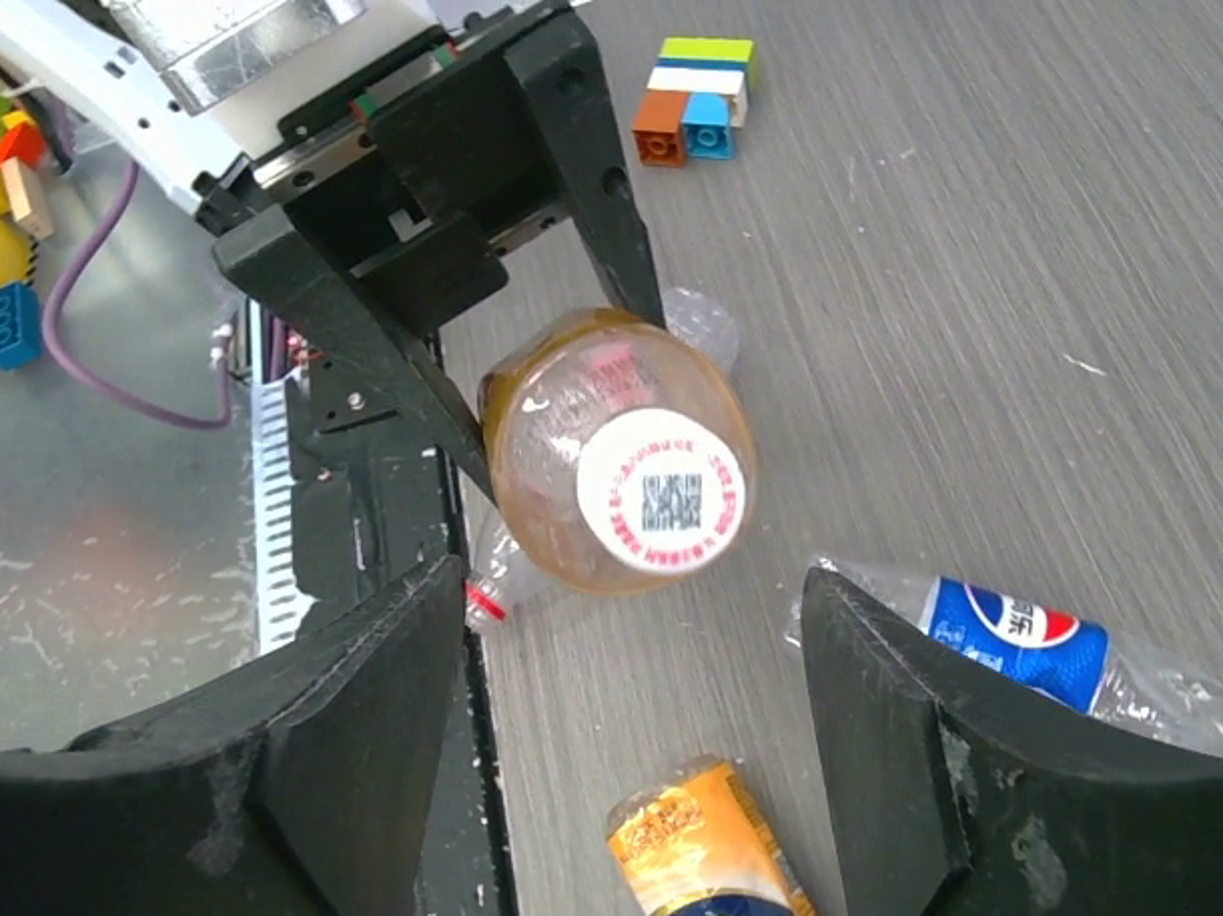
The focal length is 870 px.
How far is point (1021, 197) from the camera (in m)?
0.54
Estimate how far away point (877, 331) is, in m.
0.53
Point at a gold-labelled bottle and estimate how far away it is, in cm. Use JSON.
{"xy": [618, 431], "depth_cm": 15.9}
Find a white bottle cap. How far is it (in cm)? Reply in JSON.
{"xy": [660, 480], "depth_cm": 15.8}
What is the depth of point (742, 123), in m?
0.60
